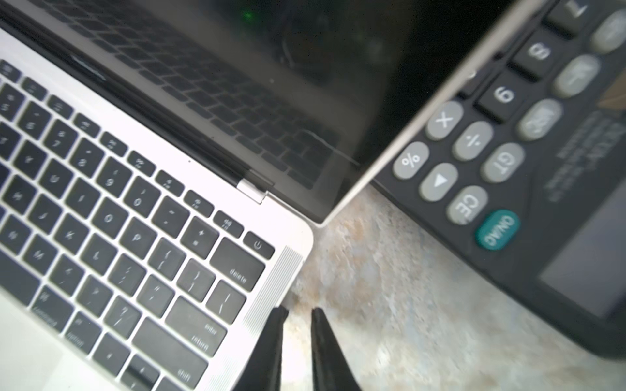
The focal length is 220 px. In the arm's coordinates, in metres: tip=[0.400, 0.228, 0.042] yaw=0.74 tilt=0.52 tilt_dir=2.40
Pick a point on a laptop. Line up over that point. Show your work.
Laptop: at (280, 270)
Going straight down, the gripper lands at: (303, 295)
Offset right in the image ≈ -0.012 m
Offset up in the image ≈ 0.014 m
Image right, in the arm's axes = (cos(yaw), sin(yaw)) = (cos(0.74), sin(0.74)) = (0.738, 0.674)
Image up, in the arm's axes = (-sin(yaw), cos(yaw)) = (-0.674, 0.738)
Move = offset right · image right + offset up · image up = -0.012 · (0.738, 0.674) + 0.014 · (-0.674, 0.738) = (-0.018, 0.002) m
Target = tip + move = (0.400, 0.228) + (-0.018, 0.002) = (0.382, 0.230) m
Length of the move = √((-0.018)² + 0.002²) = 0.018 m
Lined up before moving (within 0.02 m)? 0.018 < 0.02, so yes
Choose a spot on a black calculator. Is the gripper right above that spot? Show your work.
Black calculator: at (542, 169)
Going straight down, the gripper lands at: (303, 295)
Offset right in the image ≈ 0.098 m
Offset up in the image ≈ 0.061 m
Image right, in the arm's axes = (cos(yaw), sin(yaw)) = (cos(0.74), sin(0.74)) = (0.738, 0.674)
Image up, in the arm's axes = (-sin(yaw), cos(yaw)) = (-0.674, 0.738)
Move = offset right · image right + offset up · image up = 0.098 · (0.738, 0.674) + 0.061 · (-0.674, 0.738) = (0.031, 0.111) m
Target = tip + move = (0.400, 0.228) + (0.031, 0.111) = (0.431, 0.339) m
Length of the move = √(0.031² + 0.111²) = 0.115 m
Lined up (within 0.02 m)? 0.115 ≥ 0.02, so no
